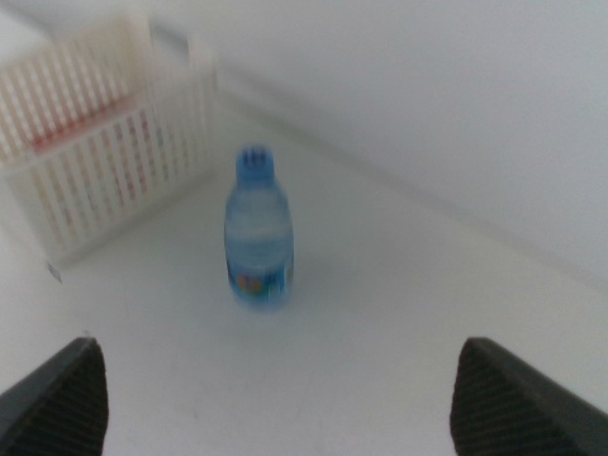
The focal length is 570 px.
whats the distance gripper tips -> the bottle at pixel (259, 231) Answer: 0.37 m
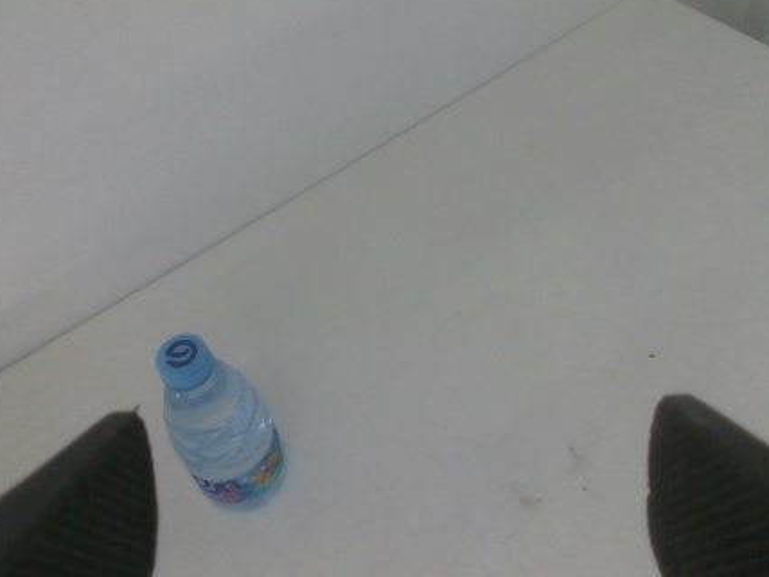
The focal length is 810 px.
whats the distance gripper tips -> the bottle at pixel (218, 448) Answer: 0.43 m
